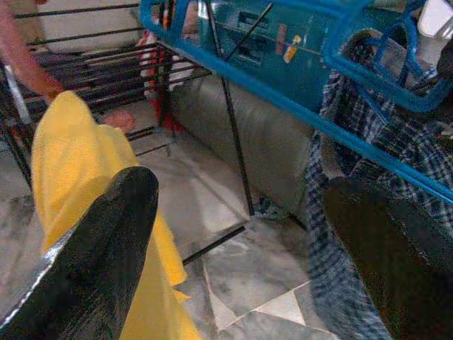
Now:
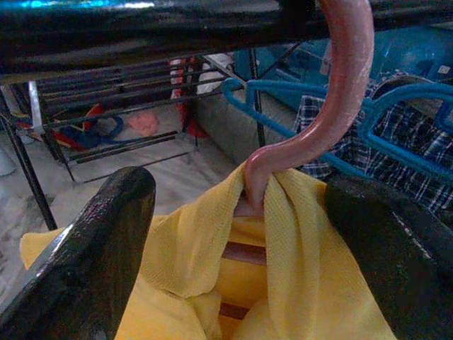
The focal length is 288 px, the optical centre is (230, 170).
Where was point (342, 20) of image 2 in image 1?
out of view
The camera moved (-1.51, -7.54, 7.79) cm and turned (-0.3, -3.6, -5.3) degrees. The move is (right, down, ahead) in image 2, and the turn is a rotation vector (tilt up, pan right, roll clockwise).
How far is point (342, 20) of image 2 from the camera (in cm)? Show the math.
In image 1: out of view, so can't triangulate
Estimated depth ≈ 6.2 cm
